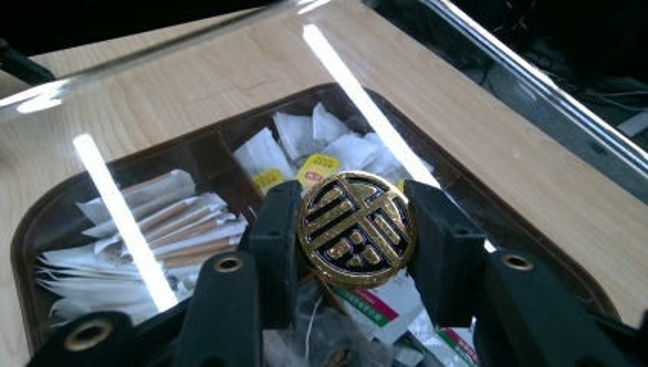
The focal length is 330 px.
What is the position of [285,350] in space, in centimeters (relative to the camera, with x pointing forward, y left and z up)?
(15.8, 1.8, -8.0)

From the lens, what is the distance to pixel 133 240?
0.203m

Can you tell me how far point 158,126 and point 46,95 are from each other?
123 mm

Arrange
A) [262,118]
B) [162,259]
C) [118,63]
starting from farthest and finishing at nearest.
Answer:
[118,63] → [262,118] → [162,259]

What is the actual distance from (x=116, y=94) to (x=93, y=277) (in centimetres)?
23.3

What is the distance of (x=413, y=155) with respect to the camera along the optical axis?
0.833ft

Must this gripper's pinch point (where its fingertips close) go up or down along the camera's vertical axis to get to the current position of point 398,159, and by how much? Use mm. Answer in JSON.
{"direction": "up", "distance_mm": 24}

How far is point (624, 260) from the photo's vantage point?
0.889 ft

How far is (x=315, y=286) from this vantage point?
0.186 m

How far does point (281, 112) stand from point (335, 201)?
0.180 metres

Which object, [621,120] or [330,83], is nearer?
[330,83]

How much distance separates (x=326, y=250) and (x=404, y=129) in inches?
7.43

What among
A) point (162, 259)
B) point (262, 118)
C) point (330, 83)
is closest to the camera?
point (162, 259)

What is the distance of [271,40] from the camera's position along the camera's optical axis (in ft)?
1.383

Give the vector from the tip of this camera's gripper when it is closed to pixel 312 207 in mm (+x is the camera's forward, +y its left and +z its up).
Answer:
(-17, 12, 0)

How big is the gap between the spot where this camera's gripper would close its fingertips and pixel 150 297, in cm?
12.5

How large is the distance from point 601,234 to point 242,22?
1.517 feet

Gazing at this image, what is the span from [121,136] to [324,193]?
0.919 feet

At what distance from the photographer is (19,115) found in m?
0.307

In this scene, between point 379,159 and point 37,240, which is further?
point 379,159

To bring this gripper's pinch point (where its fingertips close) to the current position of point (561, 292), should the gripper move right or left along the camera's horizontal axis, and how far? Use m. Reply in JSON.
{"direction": "right", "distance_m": 0.033}

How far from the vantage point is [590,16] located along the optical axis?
56.25 inches

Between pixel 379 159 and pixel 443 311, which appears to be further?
pixel 379 159

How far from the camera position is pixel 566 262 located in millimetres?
195

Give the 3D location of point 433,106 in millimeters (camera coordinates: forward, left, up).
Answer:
(371, -123, 86)

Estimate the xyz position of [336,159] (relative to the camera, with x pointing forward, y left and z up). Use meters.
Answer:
(0.240, -0.010, 0.017)

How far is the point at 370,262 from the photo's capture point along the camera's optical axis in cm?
8.6
